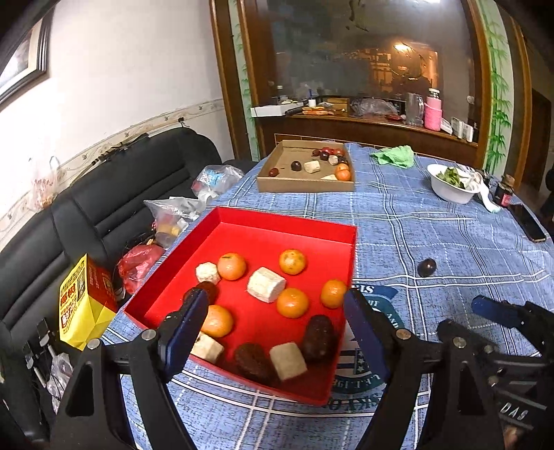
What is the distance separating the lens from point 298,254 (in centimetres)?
26.3

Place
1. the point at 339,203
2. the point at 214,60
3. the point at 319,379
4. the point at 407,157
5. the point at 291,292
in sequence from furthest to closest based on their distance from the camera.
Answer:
the point at 214,60 > the point at 407,157 > the point at 339,203 > the point at 291,292 > the point at 319,379

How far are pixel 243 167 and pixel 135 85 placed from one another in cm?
91.1

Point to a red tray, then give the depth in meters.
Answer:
[287, 222], 0.325 meters

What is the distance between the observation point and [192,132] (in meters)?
1.111

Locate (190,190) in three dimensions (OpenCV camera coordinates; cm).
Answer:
(-46.3, -22.9, 106.5)

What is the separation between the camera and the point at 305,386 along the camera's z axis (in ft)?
0.518

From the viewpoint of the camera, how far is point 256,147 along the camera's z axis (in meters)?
1.476

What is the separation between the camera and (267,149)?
1261mm

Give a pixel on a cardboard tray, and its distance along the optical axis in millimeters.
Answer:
[305, 185], 421 millimeters

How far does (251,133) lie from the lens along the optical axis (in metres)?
1.419

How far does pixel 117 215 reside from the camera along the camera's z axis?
2.681ft

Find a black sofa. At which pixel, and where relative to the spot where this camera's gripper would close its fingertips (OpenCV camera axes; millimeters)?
(104, 194), offset (-824, -222, 631)

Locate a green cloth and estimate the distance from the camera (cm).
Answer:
(395,156), 54.0 cm

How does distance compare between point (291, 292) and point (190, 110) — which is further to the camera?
point (190, 110)

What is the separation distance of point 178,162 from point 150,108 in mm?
458

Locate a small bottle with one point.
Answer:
[504, 190]

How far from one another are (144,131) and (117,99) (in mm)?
293

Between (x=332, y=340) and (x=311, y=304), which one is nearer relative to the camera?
(x=332, y=340)

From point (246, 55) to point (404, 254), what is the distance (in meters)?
1.299

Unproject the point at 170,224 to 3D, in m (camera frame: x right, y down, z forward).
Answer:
(-0.450, -0.038, 0.826)

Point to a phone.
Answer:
[528, 222]

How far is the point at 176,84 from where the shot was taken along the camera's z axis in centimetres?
107.4
